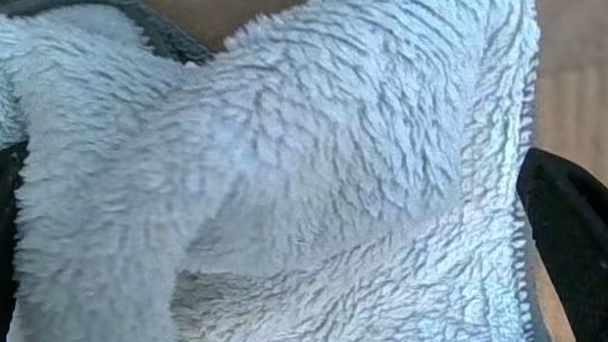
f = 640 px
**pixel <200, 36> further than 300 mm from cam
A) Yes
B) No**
B

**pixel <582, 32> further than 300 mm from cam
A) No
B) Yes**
A

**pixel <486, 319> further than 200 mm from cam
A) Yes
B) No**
B

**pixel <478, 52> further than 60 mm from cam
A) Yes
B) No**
A

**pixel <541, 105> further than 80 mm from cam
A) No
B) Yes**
B

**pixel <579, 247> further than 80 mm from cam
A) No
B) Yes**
B

